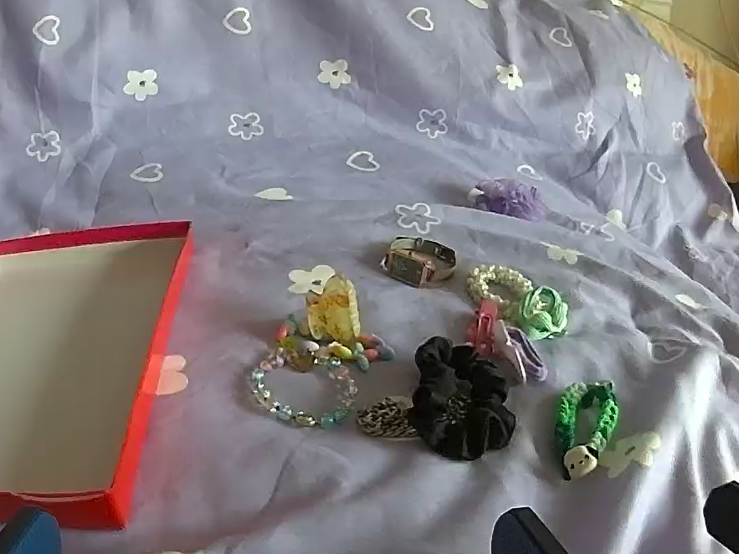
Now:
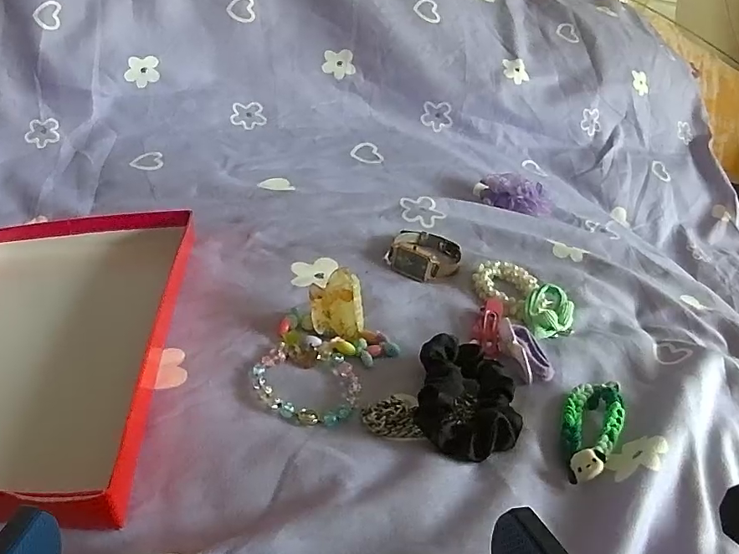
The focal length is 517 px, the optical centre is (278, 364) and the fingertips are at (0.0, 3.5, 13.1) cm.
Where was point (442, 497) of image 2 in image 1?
[434, 495]
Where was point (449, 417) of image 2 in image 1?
[442, 417]
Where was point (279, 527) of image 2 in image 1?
[276, 525]
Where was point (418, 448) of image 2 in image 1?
[412, 448]
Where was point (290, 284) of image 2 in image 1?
[287, 290]
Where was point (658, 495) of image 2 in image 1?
[651, 491]
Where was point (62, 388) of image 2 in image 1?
[65, 395]
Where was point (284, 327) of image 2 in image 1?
[281, 333]
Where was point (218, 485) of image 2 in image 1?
[216, 486]
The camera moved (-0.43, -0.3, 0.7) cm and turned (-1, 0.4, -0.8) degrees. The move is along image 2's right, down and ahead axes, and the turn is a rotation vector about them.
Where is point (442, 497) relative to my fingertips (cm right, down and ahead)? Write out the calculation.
Match in image 1: (434, 495)
Lens distortion: too large to triangulate
Depth by eye ~ 21.9 cm
Right of the camera ~ 7.4 cm
Down from the camera ~ 6.0 cm
Offset = (right, down, depth) - fingertips = (7.4, 6.0, 21.9) - (0.0, 3.5, 13.1) = (7.4, 2.5, 8.8) cm
Is that point where the fingertips would close? no
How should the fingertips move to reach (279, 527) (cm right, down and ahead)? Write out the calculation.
Match in image 1: (276, 525)
Lens distortion: small
Corrected for the turn = (276, 525) rotated by (1, -0.4, 0.8) degrees = (270, 515)
Disparity in y = 515 - 527 = -12 px
Pixels from centre = 515 - 364 = 151 px
Depth = (focal length * move down - pixels from centre * move ahead) / disparity = (517 * (-0.3) - 151 * 0.7) / (-12) = (-155.1 - 105.7) / (-12) = -260.8 / (-12) = 21.7 cm
Right of the camera ~ 0.0 cm
Down from the camera ~ 7.1 cm
Offset = (right, down, depth) - fingertips = (0.0, 7.1, 21.7) - (0.0, 3.5, 13.1) = (0.0, 3.6, 8.6) cm
Is that point where the fingertips would close? no
